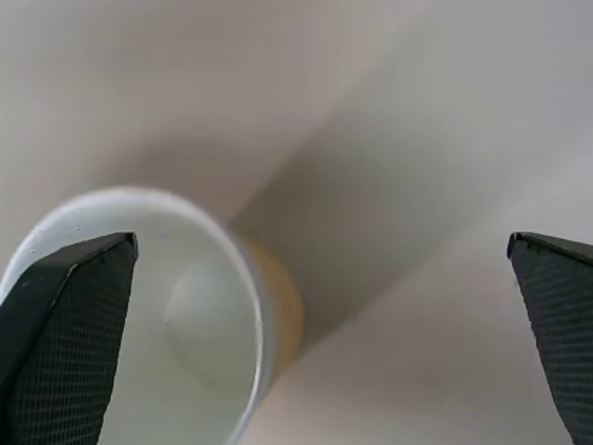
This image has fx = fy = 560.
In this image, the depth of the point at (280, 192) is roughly nine inches.
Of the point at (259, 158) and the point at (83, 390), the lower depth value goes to the point at (83, 390).
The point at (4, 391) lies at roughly two inches from the camera.
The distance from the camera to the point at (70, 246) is three inches.
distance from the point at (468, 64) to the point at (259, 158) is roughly three inches
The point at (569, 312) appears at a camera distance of three inches.
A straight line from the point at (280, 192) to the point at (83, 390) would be six inches long.
